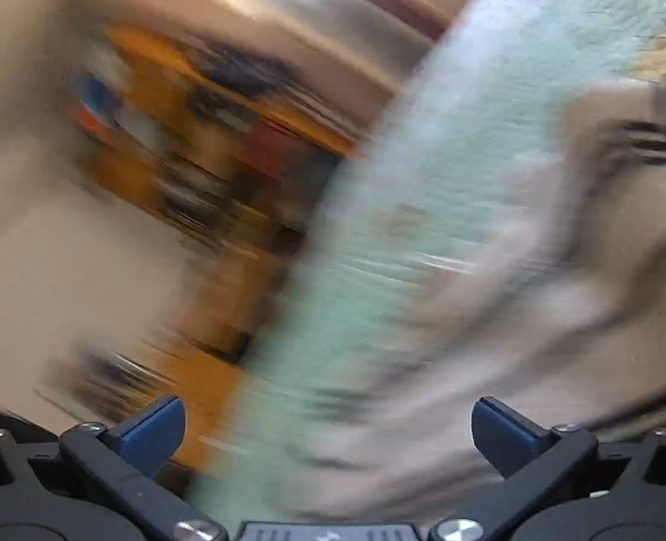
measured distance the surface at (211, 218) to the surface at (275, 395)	1.9 m.
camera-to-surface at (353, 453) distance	0.3 m.
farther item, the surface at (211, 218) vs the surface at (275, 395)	The surface at (211, 218).
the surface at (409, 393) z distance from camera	0.3 m.
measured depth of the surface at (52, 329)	1.8 m.
